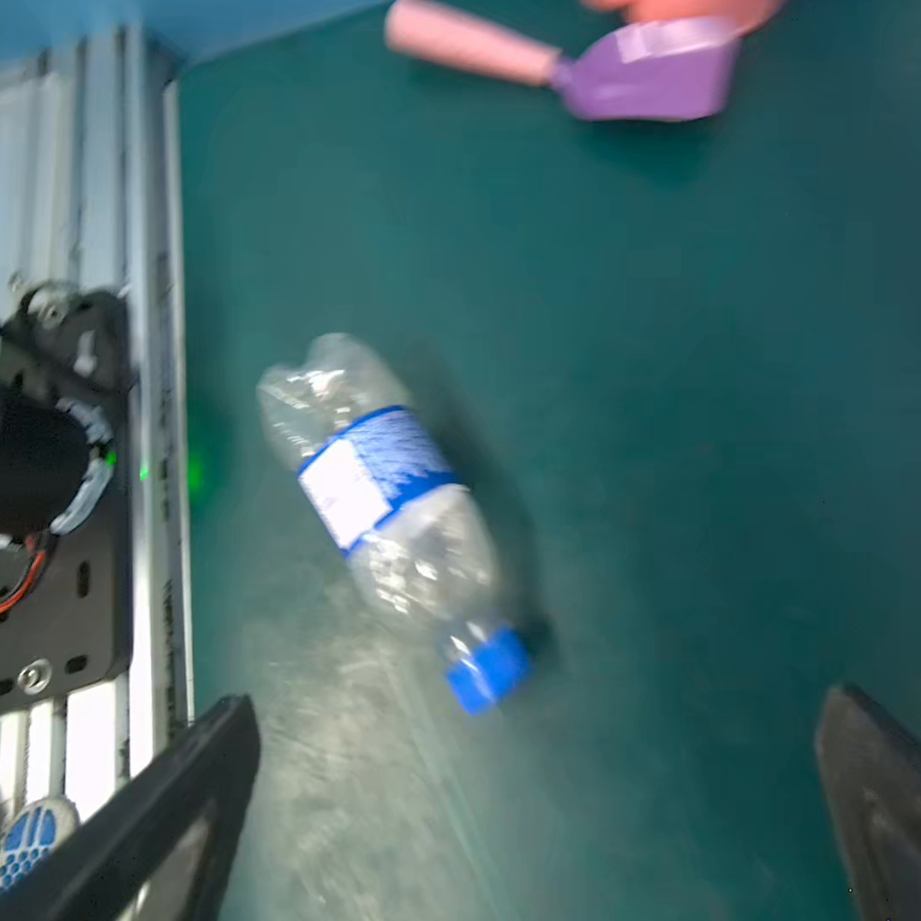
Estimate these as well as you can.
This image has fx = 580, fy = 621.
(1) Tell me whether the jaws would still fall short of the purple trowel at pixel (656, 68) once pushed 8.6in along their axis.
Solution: Yep
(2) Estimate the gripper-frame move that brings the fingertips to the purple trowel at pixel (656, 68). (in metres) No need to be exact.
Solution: Right by 0.08m / up by 0.09m / forward by 0.30m
